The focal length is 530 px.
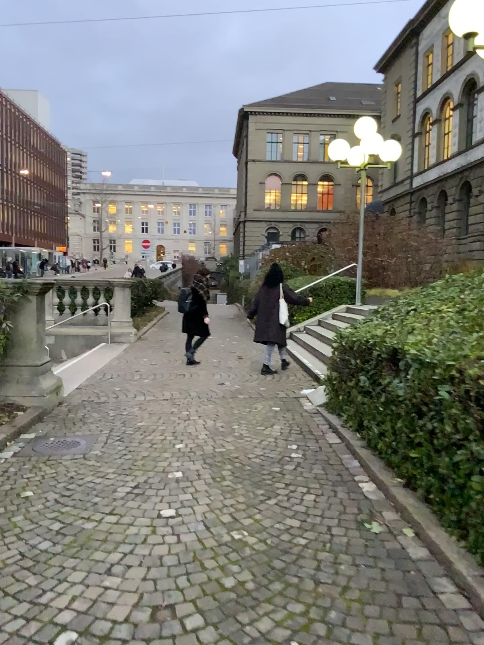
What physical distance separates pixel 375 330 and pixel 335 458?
122 cm

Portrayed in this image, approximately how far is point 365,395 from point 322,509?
1.45 m

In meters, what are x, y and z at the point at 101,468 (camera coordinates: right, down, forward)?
(-1.05, 1.15, 4.00)

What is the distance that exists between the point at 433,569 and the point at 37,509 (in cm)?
234

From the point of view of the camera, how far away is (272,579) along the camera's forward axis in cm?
257

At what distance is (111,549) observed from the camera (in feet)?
9.32

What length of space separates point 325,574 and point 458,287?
3.11m

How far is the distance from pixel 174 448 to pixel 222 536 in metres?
1.52

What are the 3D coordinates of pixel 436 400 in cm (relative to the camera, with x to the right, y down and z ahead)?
(117, 51, 319)

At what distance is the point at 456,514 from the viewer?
112 inches

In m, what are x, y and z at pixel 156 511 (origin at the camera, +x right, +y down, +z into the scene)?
(-0.52, 1.20, 3.28)

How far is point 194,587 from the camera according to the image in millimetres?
2508

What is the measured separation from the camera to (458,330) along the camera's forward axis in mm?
3570

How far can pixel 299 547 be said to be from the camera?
287 centimetres

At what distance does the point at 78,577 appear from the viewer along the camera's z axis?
2.59 metres

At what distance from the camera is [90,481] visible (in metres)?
3.77

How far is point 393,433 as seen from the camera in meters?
3.79
